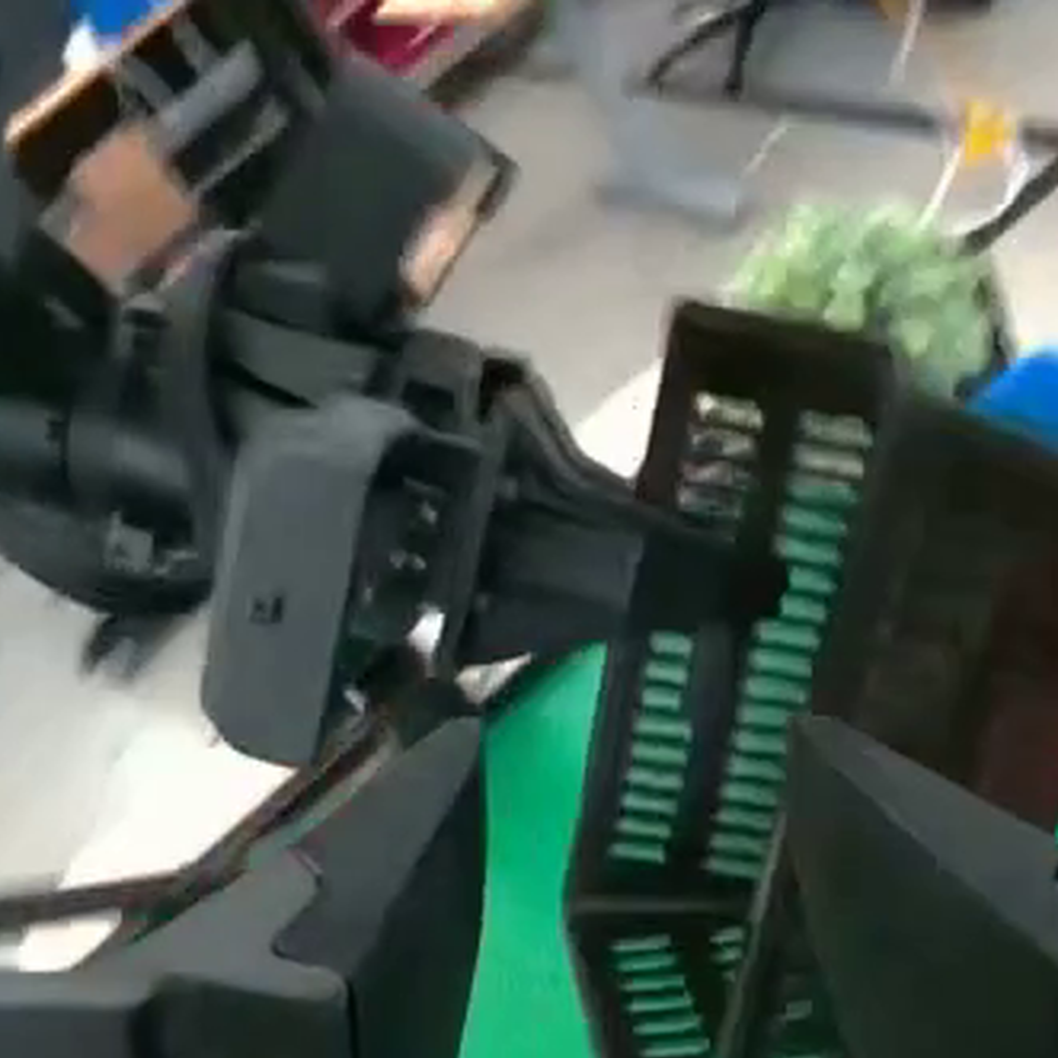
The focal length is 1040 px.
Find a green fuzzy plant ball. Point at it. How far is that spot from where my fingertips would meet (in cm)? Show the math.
Where the fingertips would meet: pixel (637, 760), depth: about 10.9 cm
Green fuzzy plant ball: pixel (855, 270), depth: about 52.0 cm
Forward = object depth - fingertip depth = 52.0 - 10.9 = 41.1 cm
Right of the fingertips: about 15.0 cm
Down from the fingertips: about -17.6 cm
Distance = sqrt(forward^2 + right^2 + down^2) = sqrt(41.1^2 + 15.0^2 + (-17.6)^2) = 47.2 cm
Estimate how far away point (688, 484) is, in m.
0.23
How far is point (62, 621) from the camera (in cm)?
305.6
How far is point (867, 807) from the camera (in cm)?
8.5
